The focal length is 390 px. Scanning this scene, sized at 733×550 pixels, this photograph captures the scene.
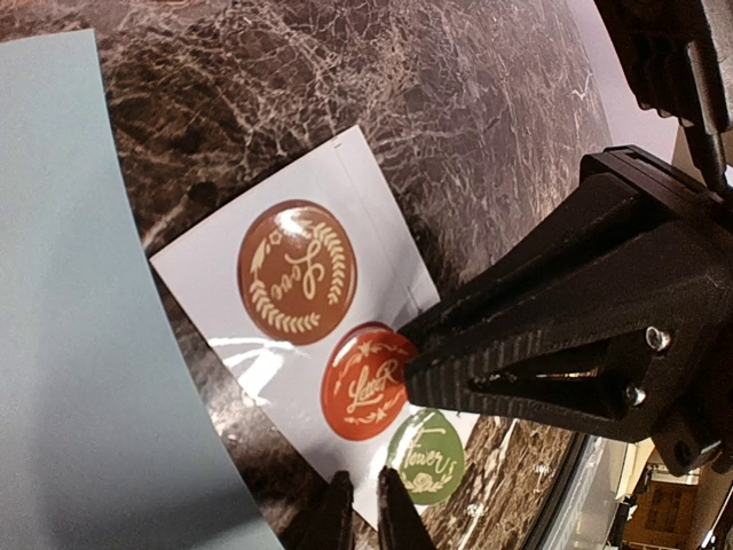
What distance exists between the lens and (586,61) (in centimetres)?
39.4

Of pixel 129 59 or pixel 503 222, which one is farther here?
pixel 503 222

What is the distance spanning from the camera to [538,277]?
93 mm

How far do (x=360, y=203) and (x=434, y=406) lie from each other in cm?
5.7

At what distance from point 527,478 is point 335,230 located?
0.602ft

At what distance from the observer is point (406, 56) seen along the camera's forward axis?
0.121 m

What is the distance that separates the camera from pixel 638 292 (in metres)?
0.067

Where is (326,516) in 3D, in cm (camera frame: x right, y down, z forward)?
(-0.6, 4.8, 6.9)

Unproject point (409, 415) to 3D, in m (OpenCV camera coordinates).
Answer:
(0.015, 0.041, 0.110)

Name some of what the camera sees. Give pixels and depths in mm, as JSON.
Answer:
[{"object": "brown sticker", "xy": [296, 273], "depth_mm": 87}, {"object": "red sticker", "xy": [364, 384], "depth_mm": 98}, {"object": "green sticker", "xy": [423, 457], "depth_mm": 111}]

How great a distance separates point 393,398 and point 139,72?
0.328 ft

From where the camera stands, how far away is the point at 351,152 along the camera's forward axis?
0.331 ft

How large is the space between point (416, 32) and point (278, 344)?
12.1 centimetres

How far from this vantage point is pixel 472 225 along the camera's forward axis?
0.470ft

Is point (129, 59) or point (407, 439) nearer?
point (129, 59)

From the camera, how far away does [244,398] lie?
0.077 m

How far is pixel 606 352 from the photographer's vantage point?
9.8 centimetres
